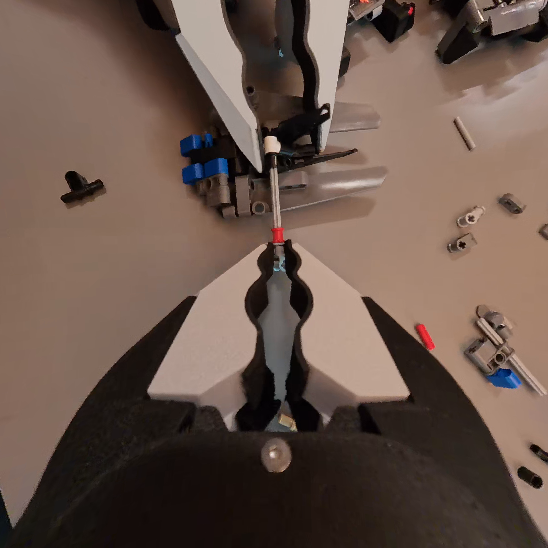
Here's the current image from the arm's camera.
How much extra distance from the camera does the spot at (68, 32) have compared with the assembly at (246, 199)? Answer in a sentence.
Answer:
From the viewpoint, the spot at (68, 32) is farther than the assembly at (246, 199) by approximately 2.5 cm.
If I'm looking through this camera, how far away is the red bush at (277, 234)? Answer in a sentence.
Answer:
The depth of the red bush at (277, 234) is 14.3 cm.
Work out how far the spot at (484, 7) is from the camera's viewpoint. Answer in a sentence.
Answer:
The spot at (484, 7) lies at roughly 15.0 cm from the camera.
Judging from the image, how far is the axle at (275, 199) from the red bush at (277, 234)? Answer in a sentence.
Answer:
The segment joining the axle at (275, 199) and the red bush at (277, 234) has a length of 1.8 cm.
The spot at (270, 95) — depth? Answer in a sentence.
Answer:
Seen from the camera, the spot at (270, 95) lies at a depth of 15.0 cm.
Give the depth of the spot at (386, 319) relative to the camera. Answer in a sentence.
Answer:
Relative to the camera, the spot at (386, 319) sits at a depth of 8.5 cm.
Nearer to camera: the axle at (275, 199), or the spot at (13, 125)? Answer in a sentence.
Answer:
Between the axle at (275, 199) and the spot at (13, 125), the lens is nearest to the axle at (275, 199).
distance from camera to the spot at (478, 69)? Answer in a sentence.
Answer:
Measured from the camera, the spot at (478, 69) is 18.1 cm away.
